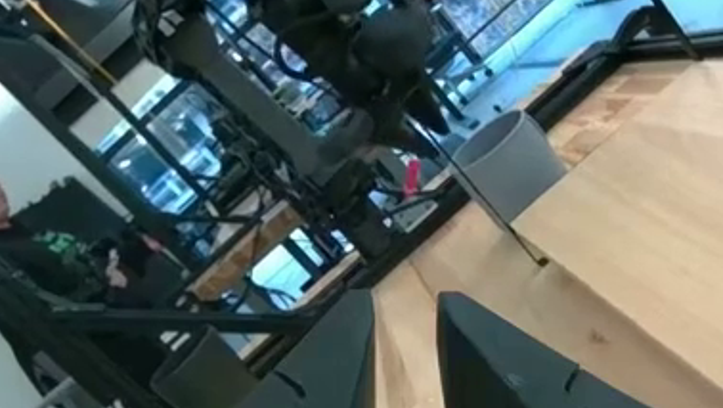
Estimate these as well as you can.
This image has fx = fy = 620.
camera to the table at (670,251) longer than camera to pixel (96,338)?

no

